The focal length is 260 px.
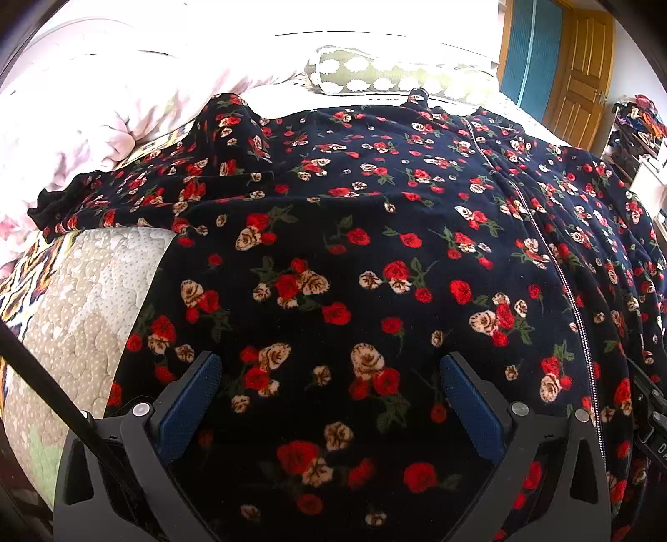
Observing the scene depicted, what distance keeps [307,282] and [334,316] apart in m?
0.024

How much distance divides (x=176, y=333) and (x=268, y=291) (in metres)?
0.052

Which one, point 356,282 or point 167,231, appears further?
point 167,231

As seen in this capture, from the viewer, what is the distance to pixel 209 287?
12.3cm

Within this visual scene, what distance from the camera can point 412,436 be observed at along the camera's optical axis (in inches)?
3.48

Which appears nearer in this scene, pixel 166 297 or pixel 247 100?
pixel 166 297

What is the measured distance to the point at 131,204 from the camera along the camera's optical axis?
19.7 centimetres

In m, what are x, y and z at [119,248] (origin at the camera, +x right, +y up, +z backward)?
(-0.185, 0.027, -0.166)

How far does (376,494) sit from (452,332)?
0.269 feet

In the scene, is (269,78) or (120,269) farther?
(269,78)

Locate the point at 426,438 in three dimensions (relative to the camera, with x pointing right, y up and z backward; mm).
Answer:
(40, -67, -87)

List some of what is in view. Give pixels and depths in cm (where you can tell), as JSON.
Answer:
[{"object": "pink duvet", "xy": [84, 125]}, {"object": "quilted bed cover", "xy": [84, 300]}, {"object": "large dark navy garment", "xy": [354, 234], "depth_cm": 14.6}, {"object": "sleeve", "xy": [125, 196], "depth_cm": 21.2}]

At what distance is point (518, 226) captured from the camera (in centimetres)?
15.6

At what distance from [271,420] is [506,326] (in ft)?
0.404

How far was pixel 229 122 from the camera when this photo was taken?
0.219m

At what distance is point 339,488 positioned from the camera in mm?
75

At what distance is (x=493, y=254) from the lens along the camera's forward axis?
0.465ft

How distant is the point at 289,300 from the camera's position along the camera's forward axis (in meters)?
0.124
